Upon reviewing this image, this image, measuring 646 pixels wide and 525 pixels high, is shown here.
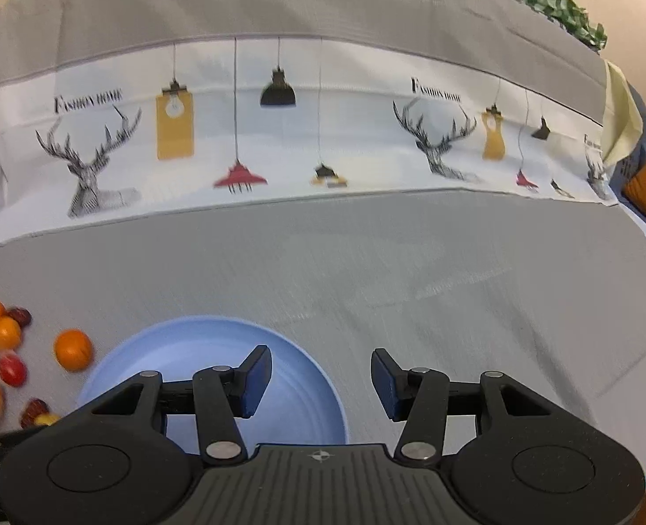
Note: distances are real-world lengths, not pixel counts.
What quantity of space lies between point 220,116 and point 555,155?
2.613 ft

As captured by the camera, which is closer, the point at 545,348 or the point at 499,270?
the point at 545,348

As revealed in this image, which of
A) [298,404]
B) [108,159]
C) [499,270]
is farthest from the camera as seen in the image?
[108,159]

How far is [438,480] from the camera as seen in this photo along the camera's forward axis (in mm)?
46

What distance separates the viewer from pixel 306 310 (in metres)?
0.318

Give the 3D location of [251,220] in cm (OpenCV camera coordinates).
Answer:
(-9.2, -5.4, 41.9)

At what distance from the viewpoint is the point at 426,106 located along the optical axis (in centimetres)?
55.1

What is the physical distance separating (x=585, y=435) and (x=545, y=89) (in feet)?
2.826

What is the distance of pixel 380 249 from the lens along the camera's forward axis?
400mm

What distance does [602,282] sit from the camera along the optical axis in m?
0.408

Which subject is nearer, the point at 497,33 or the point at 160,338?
the point at 160,338

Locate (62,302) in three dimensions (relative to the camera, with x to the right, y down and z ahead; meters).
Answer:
(-0.290, 0.041, 0.282)

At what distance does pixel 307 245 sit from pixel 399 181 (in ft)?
0.792

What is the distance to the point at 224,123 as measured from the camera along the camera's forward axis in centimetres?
48.6

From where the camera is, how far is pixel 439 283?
0.364 m

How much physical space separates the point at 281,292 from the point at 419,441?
0.281 metres

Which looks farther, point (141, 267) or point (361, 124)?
point (361, 124)

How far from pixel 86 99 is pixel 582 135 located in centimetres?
116.0

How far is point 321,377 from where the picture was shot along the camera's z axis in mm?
238

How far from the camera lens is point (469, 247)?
1.400ft

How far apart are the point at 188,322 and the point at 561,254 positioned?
553mm

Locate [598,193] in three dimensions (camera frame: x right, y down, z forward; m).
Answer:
(0.836, -0.222, 0.727)

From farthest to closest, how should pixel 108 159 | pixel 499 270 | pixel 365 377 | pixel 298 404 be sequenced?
pixel 108 159, pixel 499 270, pixel 365 377, pixel 298 404
